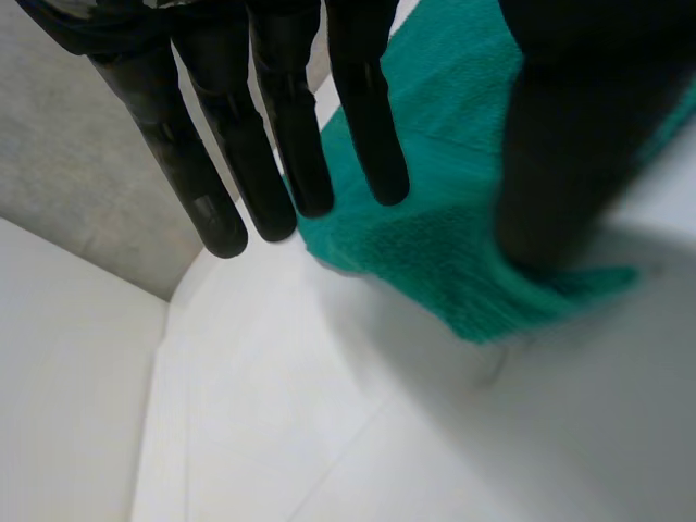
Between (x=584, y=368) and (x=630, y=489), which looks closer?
(x=630, y=489)

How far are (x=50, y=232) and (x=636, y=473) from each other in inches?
27.70

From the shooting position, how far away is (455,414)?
0.141 meters

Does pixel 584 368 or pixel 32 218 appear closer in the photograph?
pixel 584 368

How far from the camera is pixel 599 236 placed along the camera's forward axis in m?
0.135

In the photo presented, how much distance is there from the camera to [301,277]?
0.979 ft

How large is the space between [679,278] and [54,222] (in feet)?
2.284

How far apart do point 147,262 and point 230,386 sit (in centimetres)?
43.0

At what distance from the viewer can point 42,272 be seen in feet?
1.715

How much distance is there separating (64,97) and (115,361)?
350 mm

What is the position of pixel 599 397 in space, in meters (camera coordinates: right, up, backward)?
(0.065, -0.035, -0.110)

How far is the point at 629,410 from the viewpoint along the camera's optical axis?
10.4cm

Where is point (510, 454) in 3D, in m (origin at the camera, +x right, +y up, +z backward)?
(0.046, -0.054, -0.121)

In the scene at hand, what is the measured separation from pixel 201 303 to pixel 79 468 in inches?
7.56

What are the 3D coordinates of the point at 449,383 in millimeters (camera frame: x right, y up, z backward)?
(35, -42, -150)

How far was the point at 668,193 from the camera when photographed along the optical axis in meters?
0.125

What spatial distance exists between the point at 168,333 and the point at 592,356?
53.3 cm

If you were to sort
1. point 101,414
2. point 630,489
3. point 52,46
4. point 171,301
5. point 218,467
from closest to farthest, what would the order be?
point 630,489 < point 218,467 < point 101,414 < point 52,46 < point 171,301

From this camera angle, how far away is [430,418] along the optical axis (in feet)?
0.488

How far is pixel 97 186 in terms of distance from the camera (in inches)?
23.43

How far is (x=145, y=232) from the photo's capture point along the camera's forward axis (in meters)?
0.636

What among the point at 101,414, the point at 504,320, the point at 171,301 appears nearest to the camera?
the point at 504,320

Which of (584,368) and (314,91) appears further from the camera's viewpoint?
(314,91)
